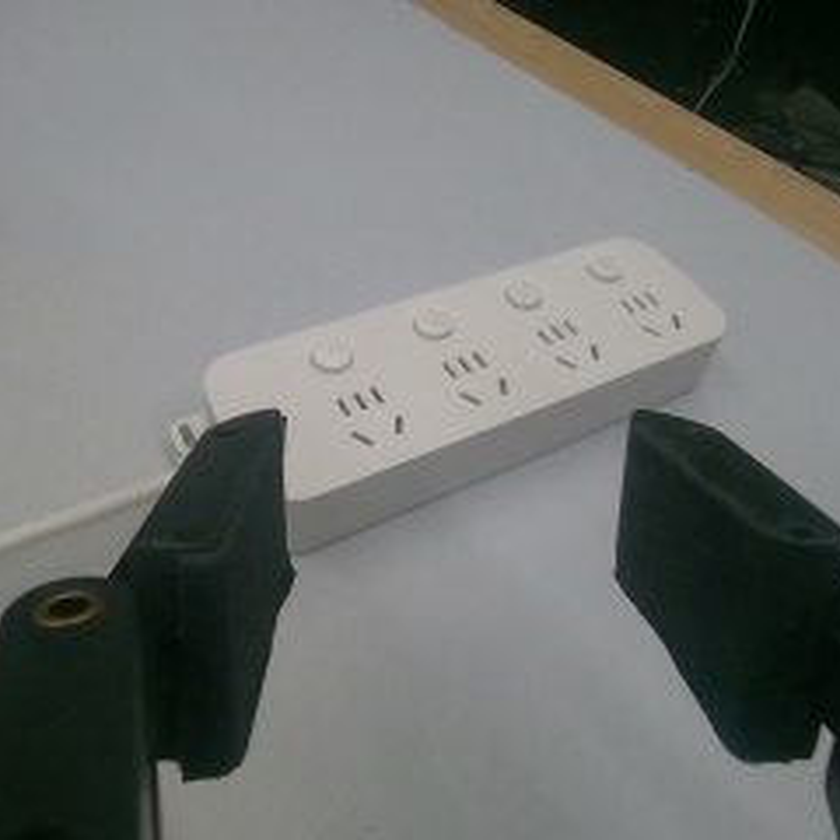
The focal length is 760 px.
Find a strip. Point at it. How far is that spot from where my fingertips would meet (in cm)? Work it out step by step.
Where the fingertips would meet: at (430, 464), depth ≈ 11.2 cm
Strip: at (470, 393), depth ≈ 26.3 cm
Ahead = object depth − fingertip depth = 26.3 − 11.2 = 15.1 cm
Right of the fingertips ≈ 2.6 cm
Down from the fingertips ≈ -1.5 cm
Straight-line distance = √(ahead² + right² + down²) = √(15.1² + 2.6² + (-1.5)²) = 15.4 cm
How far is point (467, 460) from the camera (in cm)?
26.2
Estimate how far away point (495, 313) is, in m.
0.292
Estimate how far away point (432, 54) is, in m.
0.503
